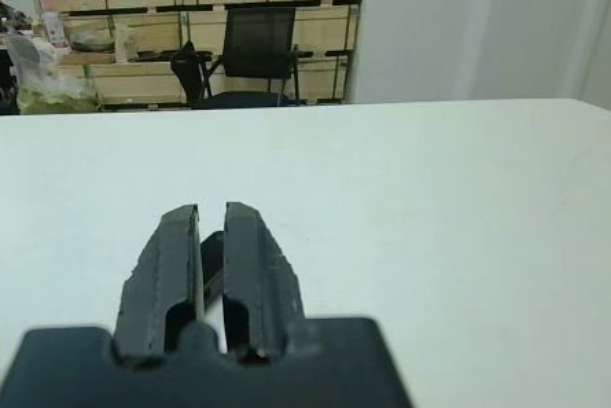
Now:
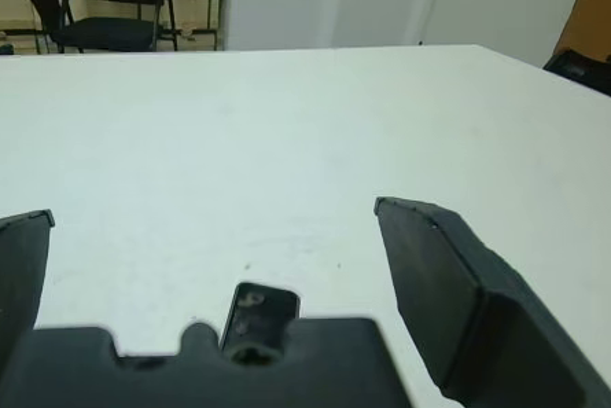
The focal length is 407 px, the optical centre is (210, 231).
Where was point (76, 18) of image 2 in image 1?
[214, 92]
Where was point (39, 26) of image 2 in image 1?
[183, 100]
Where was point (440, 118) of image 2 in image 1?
[478, 154]
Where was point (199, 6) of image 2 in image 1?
[326, 78]
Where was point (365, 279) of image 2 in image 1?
[325, 248]
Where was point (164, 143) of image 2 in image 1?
[220, 164]
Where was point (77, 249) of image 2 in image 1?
[135, 215]
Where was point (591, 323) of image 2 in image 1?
[511, 294]
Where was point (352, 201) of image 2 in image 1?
[348, 204]
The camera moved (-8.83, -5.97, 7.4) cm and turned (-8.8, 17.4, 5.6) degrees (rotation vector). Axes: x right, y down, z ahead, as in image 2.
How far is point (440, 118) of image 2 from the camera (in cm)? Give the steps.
Match in image 1: (478, 154)
Lens distortion: small
Without the rotation = (478, 154) rotated by (8.8, -17.4, -5.6) degrees = (323, 83)
Parallax in x = 323 − 440 = -117 px
Pixels from centre = 323 − 210 = 113 px
Depth = (focal length × move right − pixels from centre × move ahead) ÷ parallax = (407 × (-8.83) − 113 × 7.4) ÷ (-117) = (-3593.81 − 836.2) ÷ (-117) = -4430.01 ÷ (-117) = 37.9 cm
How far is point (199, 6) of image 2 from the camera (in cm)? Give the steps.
Match in image 1: (326, 78)
Lens distortion: small
Without the rotation = (326, 78) rotated by (8.8, -17.4, -5.6) degrees = (184, 3)
Parallax in x = 184 − 199 = -15 px
Pixels from centre = 184 − 210 = -26 px
Depth = (focal length × move right − pixels from centre × move ahead) ÷ parallax = (407 × (-8.83) − (-26) × 7.4) ÷ (-15) = (-3593.81 − (-192.4)) ÷ (-15) = -3401.41 ÷ (-15) = 226.8 cm
